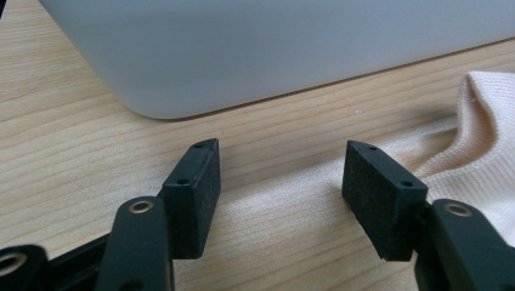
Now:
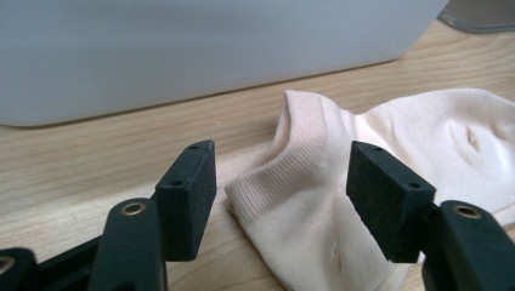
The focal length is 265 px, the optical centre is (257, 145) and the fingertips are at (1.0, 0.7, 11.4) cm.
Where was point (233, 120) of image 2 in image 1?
[376, 109]
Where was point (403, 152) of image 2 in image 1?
out of view
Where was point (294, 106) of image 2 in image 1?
[488, 92]
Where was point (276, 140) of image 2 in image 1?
[464, 135]
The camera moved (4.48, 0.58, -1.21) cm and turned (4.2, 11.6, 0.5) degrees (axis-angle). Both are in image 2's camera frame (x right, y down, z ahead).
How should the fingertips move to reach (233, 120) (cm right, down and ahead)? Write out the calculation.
Match in image 1: (376, 109)
Lens distortion: small
Without the rotation = (376, 109) rotated by (-4.2, -11.6, -0.5) degrees = (315, 130)
Shift in x = 315 - 233 = 82 px
Pixels from centre = 315 - 257 = 58 px
Depth = (focal length * move right - pixels from centre * move ahead) / shift = (265 * 4.48 - 58 * (-1.21)) / 82 = (1187.2 - (-70.18)) / 82 = 1257.38 / 82 = 15.3 cm
Right of the camera = (x - centre x) * depth / focal length = (233 - 257) * 15.3 / 265 = -1.4 cm
Down from the camera = (y - centre y) * depth / focal length = (120 - 145) * 15.3 / 265 = -1.4 cm
From the fingertips = (right, down, depth) - fingertips = (-1.4, -1.4, 15.3) - (1.0, 0.7, 11.4) = (-2.4, -2.1, 3.9) cm
Between the fingers? no
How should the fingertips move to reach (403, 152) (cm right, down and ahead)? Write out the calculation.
Match in image 1: out of view, so can't triangulate
Depth ~ 14.8 cm
Right of the camera = (x - centre x) * depth / focal length = (403 - 257) * 14.8 / 265 = 8.2 cm
Down from the camera = (y - centre y) * depth / focal length = (152 - 145) * 14.8 / 265 = 0.4 cm
From the fingertips = (right, down, depth) - fingertips = (8.2, 0.4, 14.8) - (1.0, 0.7, 11.4) = (7.2, -0.3, 3.4) cm
Between the fingers? no
